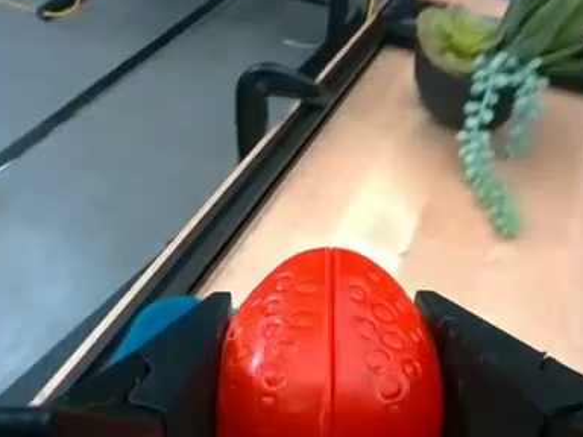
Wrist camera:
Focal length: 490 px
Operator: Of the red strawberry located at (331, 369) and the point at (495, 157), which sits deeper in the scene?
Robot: point at (495, 157)
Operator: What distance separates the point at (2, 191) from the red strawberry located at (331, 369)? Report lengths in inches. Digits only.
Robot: 68.6
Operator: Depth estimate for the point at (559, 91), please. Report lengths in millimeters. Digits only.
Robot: 454
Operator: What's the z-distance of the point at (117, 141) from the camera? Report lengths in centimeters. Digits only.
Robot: 172.7
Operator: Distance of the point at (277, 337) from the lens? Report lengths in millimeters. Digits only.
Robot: 79
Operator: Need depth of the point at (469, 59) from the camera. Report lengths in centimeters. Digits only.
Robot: 35.9
